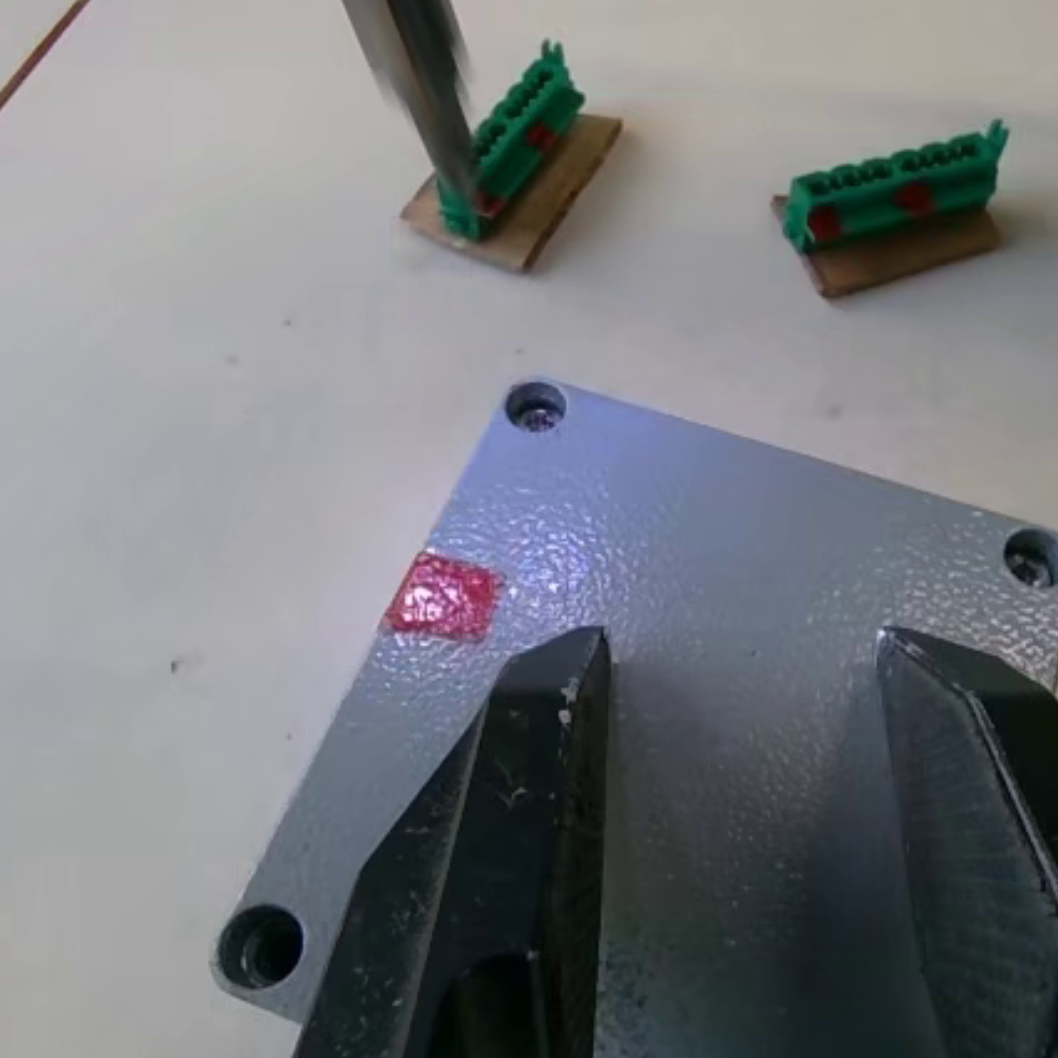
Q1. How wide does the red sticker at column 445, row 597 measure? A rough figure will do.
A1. 1 cm

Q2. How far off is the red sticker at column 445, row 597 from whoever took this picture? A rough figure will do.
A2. 11 cm

